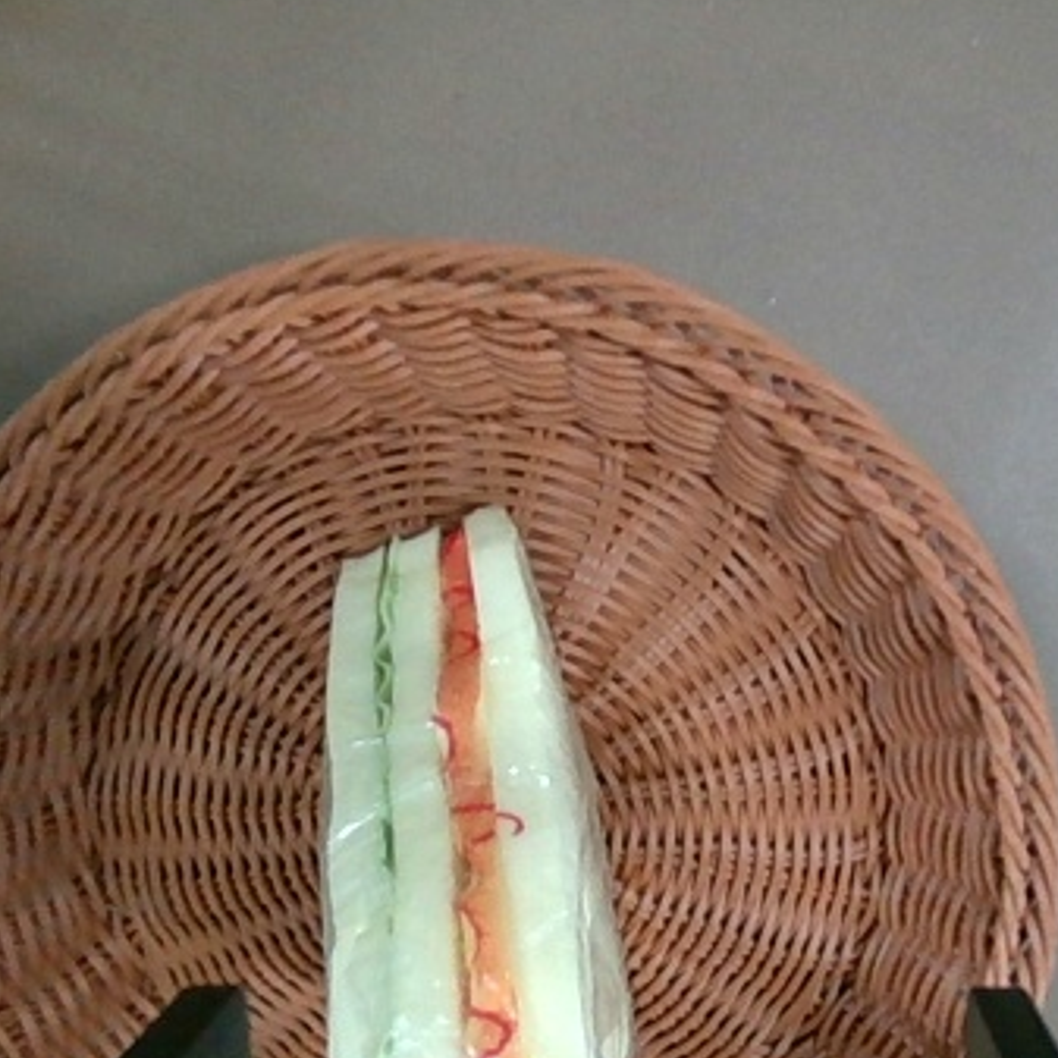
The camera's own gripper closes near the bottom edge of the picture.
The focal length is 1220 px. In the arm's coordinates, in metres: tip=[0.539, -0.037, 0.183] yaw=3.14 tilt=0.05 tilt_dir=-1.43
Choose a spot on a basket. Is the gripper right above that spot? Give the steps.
Basket: pixel (795, 648)
Spot straight below the gripper: (664, 747)
Offset right in the picture ≈ 0.035 m
Offset up in the picture ≈ 0.026 m
Picture right, in the arm's axes = (cos(yaw), sin(yaw)) = (cos(3.14), sin(3.14)) = (-1.000, 0.002)
Picture up, in the arm's axes = (-sin(yaw), cos(yaw)) = (-0.002, -1.000)
Move = offset right × picture right + offset up × picture up = 0.035 × (-1.000, 0.002) + 0.026 × (-0.002, -1.000) = (-0.035, -0.026) m
New position = tip + move = (0.539, -0.037) + (-0.035, -0.026) = (0.504, -0.063) m
Length of the move = √((-0.035)² + (-0.026)²) = 0.044 m
Lined up (within 0.02 m)? 0.044 ≥ 0.02, so no
